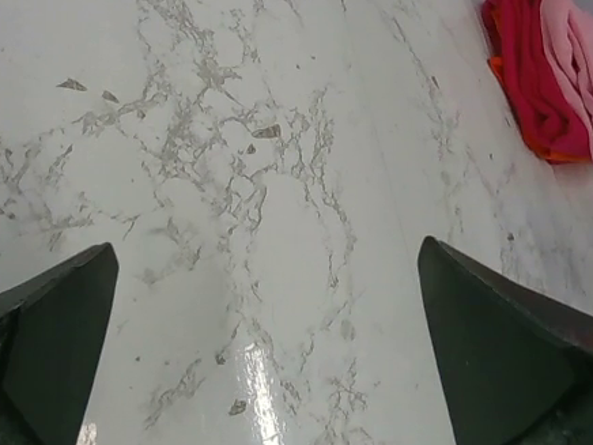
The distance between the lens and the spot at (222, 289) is 28.7 centimeters.
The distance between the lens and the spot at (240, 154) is 32.4 centimeters.
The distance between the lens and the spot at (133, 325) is 24.9 centimeters.
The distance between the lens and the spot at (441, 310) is 13.3 centimeters.
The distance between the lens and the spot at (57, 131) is 25.1 centimeters.
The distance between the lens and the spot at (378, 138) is 42.4 centimeters.
